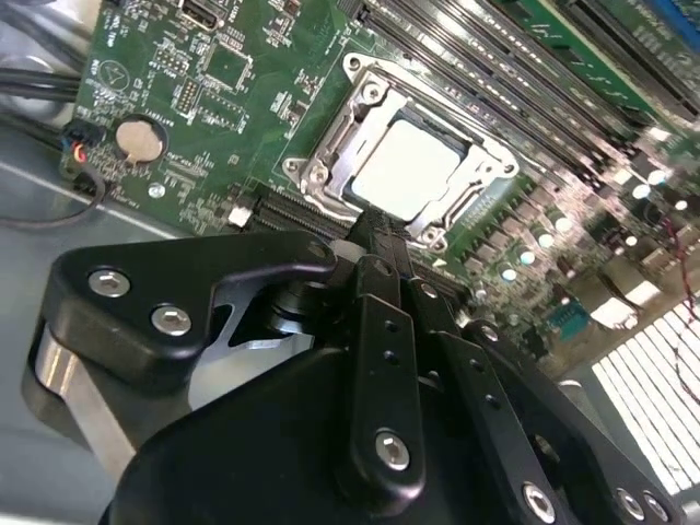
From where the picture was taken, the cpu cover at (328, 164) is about 20.9 centimeters away.
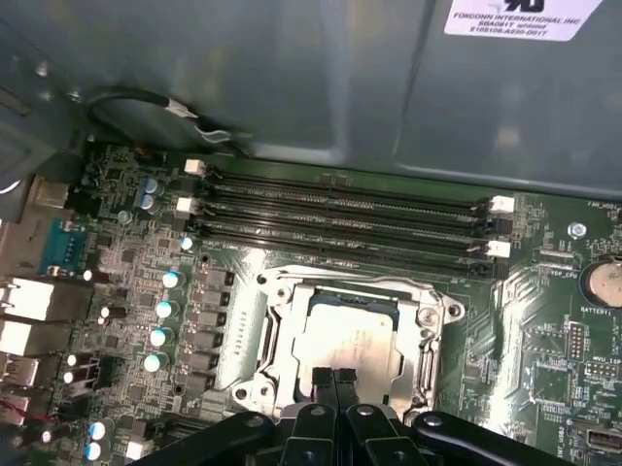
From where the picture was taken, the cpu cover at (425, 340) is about 17.6 centimeters away.
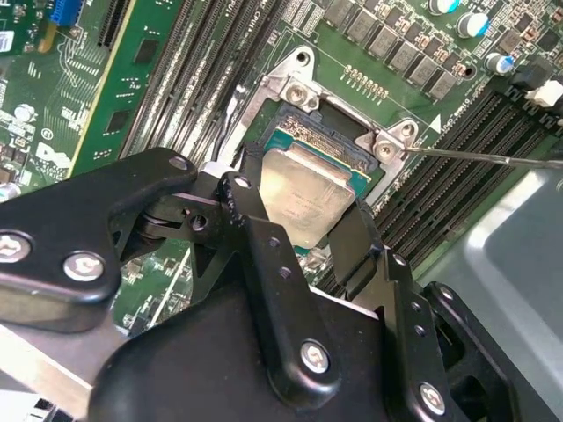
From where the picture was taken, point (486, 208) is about 17.5 centimeters away.
